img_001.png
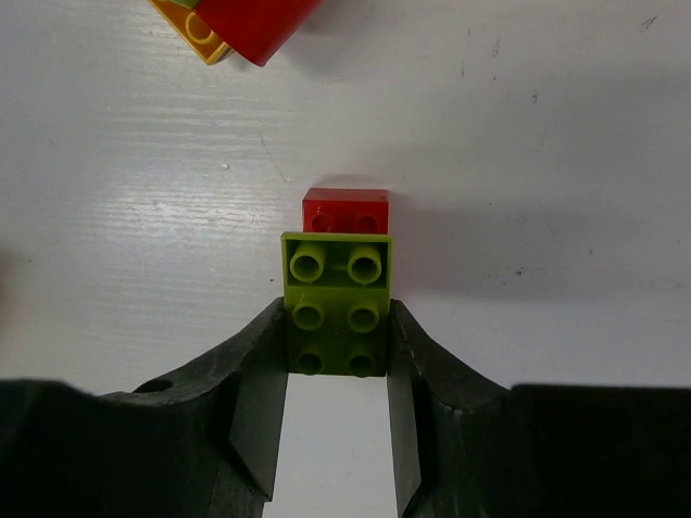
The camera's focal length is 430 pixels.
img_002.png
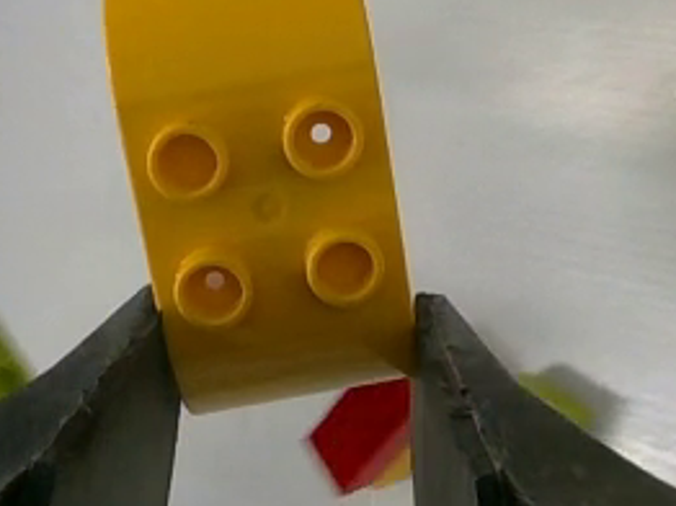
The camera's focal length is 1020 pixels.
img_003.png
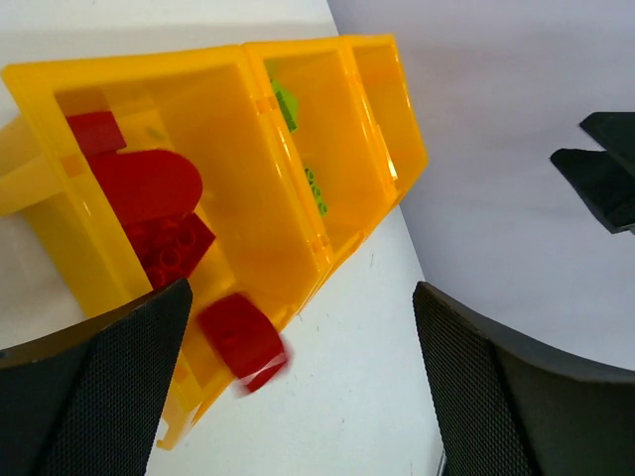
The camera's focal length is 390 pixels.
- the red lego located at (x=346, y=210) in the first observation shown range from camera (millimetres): 151
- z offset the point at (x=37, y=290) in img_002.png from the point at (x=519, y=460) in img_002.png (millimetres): 580
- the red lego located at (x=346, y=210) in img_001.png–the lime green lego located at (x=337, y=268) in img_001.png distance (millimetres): 25
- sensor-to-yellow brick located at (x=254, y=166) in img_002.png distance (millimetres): 127
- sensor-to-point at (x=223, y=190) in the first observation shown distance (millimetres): 171
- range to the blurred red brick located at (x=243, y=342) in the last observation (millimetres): 201
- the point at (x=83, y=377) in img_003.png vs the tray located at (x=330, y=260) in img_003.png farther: tray located at (x=330, y=260) in img_003.png
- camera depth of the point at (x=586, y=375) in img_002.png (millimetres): 398
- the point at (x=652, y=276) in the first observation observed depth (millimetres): 174
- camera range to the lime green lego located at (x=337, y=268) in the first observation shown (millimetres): 137
